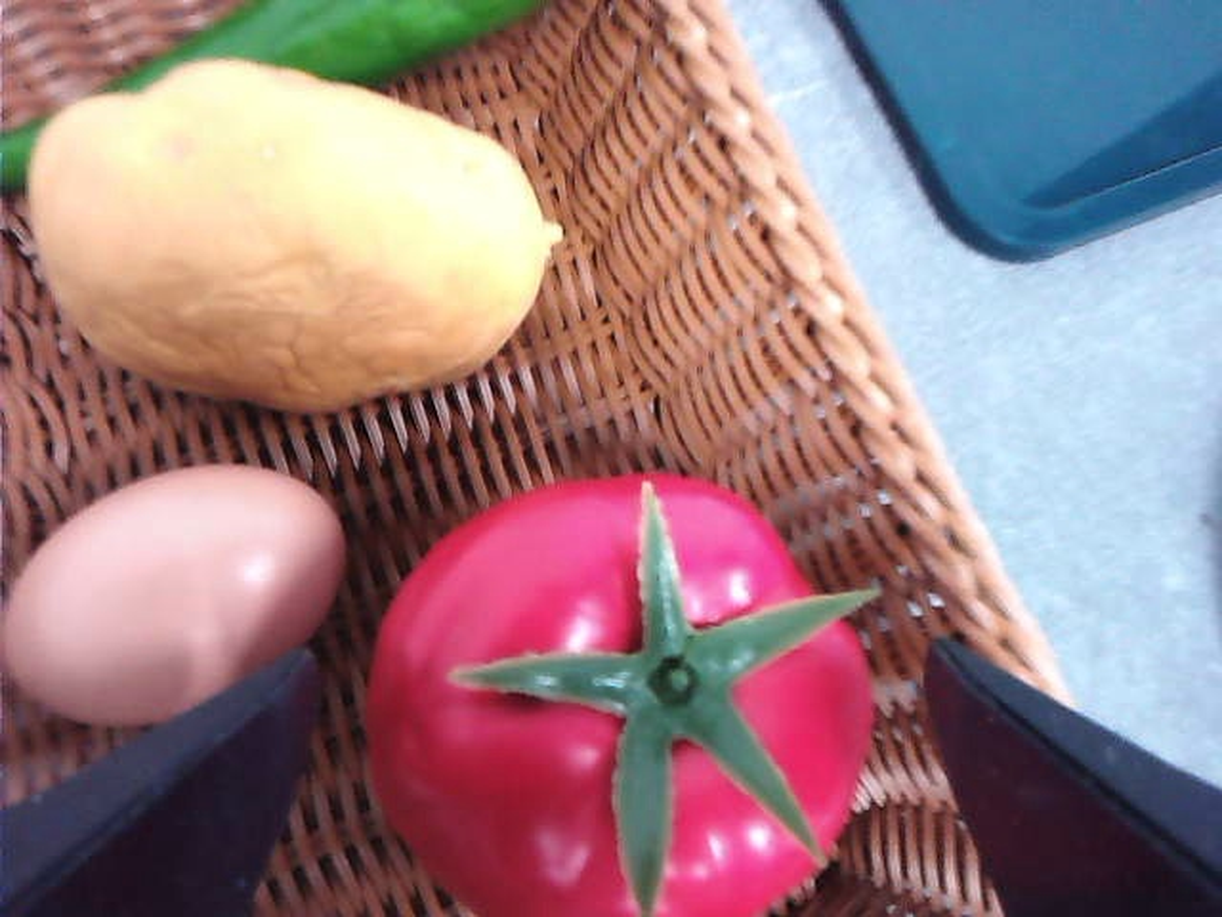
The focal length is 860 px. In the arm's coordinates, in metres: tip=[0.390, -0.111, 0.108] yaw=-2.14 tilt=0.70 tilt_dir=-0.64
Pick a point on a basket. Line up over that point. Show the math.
Basket: at (701, 339)
Spot straight below the gripper: (632, 667)
Offset right in the picture ≈ 0.019 m
Offset up in the picture ≈ 0.076 m
Picture right, in the arm's axes = (cos(yaw), sin(yaw)) = (cos(-2.14), sin(-2.14)) = (-0.539, -0.842)
Picture up, in the arm's axes = (-sin(yaw), cos(yaw)) = (0.842, -0.539)
Move = offset right × picture right + offset up × picture up = 0.019 × (-0.539, -0.842) + 0.076 × (0.842, -0.539) = (0.054, -0.057) m
New position = tip + move = (0.390, -0.111) + (0.054, -0.057) = (0.444, -0.168) m
Length of the move = √(0.054² + (-0.057)²) = 0.079 m
Lined up already (within 0.02 m)? 0.079 ≥ 0.02, so no
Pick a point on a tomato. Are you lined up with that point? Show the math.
Tomato: at (499, 784)
Spot straight below the gripper: (632, 667)
Offset right in the picture ≈ -0.018 m
Offset up in the picture ≈ -0.015 m
Picture right, in the arm's axes = (cos(yaw), sin(yaw)) = (cos(-2.14), sin(-2.14)) = (-0.539, -0.842)
Picture up, in the arm's axes = (-sin(yaw), cos(yaw)) = (0.842, -0.539)
Move = offset right × picture right + offset up × picture up = -0.018 × (-0.539, -0.842) + (-0.015) × (0.842, -0.539) = (-0.003, 0.023) m
New position = tip + move = (0.390, -0.111) + (-0.003, 0.023) = (0.387, -0.088) m
Length of the move = √((-0.003)² + 0.023²) = 0.023 m
Lined up (within 0.02 m)? 0.023 ≥ 0.02, so no
